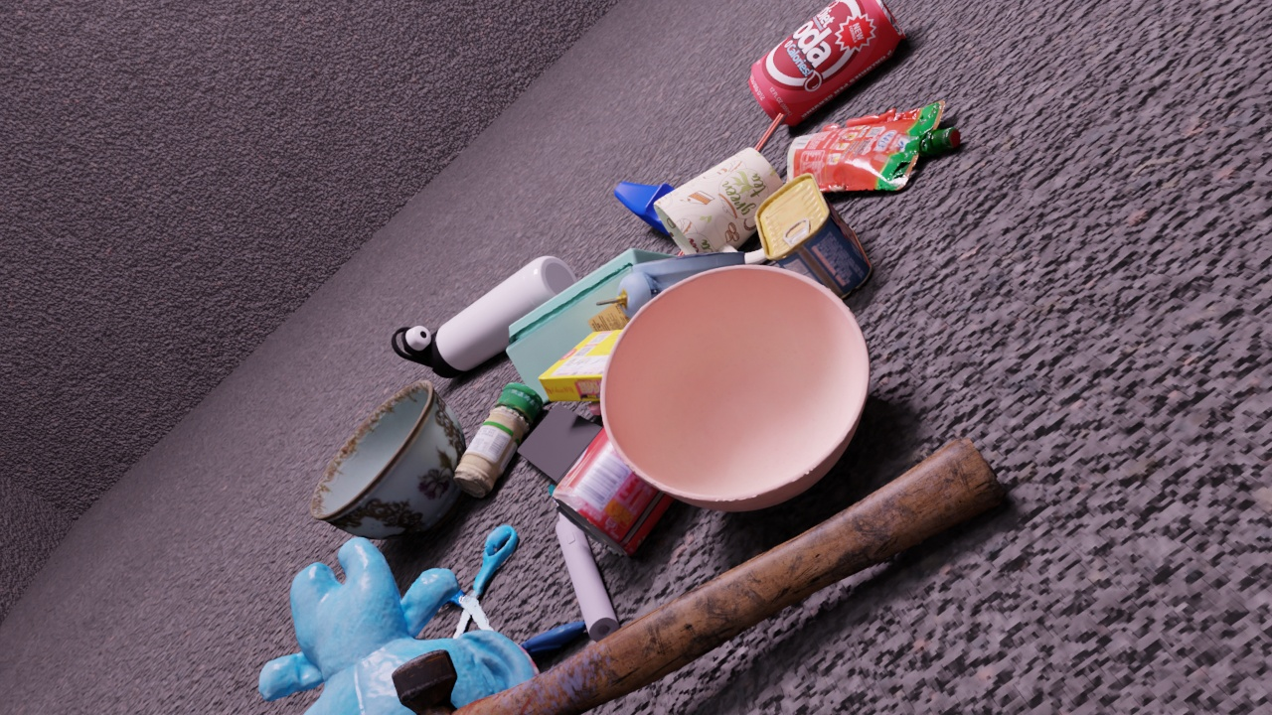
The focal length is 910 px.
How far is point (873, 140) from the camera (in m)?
0.70
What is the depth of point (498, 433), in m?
0.82
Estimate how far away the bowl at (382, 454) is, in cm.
86.0
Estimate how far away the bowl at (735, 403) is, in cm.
53.5
